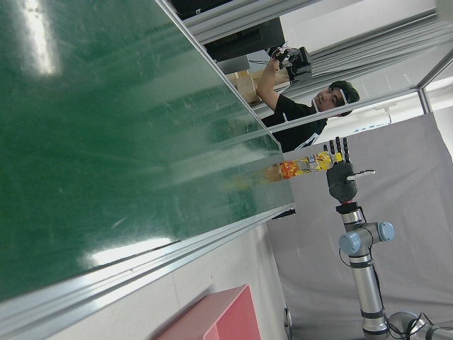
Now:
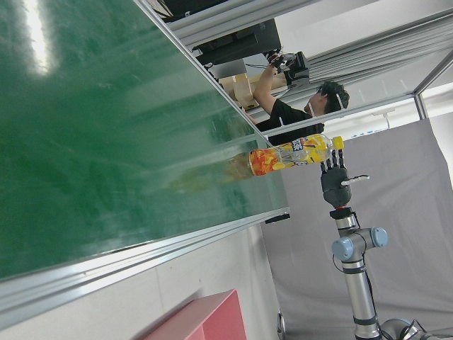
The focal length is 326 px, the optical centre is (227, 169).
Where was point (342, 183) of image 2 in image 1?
[347, 178]
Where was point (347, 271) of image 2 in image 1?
[355, 265]
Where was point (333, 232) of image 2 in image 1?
[339, 227]
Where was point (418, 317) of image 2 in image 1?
[425, 310]
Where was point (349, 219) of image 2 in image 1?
[355, 213]
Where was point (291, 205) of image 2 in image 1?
[296, 201]
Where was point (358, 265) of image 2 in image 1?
[365, 259]
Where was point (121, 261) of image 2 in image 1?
[162, 258]
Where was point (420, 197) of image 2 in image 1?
[424, 191]
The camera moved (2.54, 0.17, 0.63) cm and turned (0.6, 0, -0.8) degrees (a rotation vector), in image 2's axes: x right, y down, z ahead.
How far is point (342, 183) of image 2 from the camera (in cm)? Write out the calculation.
Match in image 1: (347, 178)
Lens distortion: small
Corrected for the turn = (347, 178) rotated by (-0.6, 0, 0.8) degrees = (347, 183)
Shift in x = 347 - 342 = 5 px, too small to triangulate
Estimated depth ≈ 131.5 cm
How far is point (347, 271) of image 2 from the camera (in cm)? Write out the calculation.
Match in image 1: (355, 265)
Lens distortion: small
Corrected for the turn = (355, 265) rotated by (-0.6, 0, 0.8) degrees = (354, 271)
Shift in x = 354 - 347 = 7 px, too small to triangulate
Estimated depth ≈ 118.0 cm
